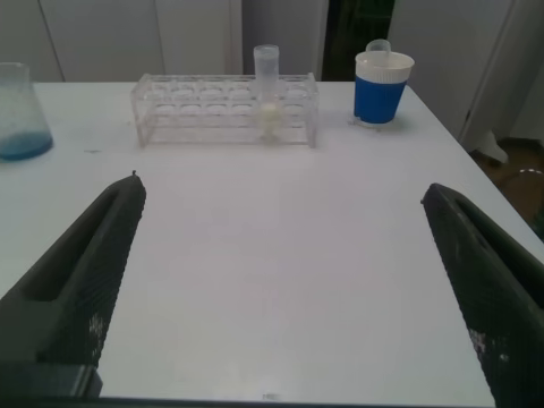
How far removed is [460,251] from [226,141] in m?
0.425

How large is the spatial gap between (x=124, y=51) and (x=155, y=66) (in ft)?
0.399

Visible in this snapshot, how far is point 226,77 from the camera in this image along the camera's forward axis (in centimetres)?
52.5

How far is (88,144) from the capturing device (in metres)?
0.496

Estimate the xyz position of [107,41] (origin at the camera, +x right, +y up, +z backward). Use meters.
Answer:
(-0.599, 0.590, -1.304)

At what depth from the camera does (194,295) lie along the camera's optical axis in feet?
0.997

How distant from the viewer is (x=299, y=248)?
349mm

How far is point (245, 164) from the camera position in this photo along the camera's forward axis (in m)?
0.459

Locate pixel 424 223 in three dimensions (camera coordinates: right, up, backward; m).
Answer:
(0.154, -0.020, -0.381)

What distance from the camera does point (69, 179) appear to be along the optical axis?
16.88 inches

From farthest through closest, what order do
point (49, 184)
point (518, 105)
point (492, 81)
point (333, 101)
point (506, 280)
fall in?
point (518, 105) > point (492, 81) > point (333, 101) > point (49, 184) > point (506, 280)

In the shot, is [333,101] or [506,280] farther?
[333,101]

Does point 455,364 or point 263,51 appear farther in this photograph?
point 263,51

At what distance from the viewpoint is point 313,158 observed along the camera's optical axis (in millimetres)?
475

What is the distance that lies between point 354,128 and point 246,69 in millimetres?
833

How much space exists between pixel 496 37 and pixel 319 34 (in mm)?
745

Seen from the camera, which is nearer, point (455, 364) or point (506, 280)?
point (506, 280)

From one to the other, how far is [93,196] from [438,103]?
157.7 centimetres

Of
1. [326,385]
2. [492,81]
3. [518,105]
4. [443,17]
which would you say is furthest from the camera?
[518,105]

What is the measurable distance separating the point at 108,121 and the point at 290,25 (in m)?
0.851

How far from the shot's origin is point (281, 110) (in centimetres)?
48.3

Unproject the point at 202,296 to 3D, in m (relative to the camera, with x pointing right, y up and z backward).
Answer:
(-0.058, -0.077, -0.304)

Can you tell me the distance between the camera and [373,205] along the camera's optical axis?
0.401 m
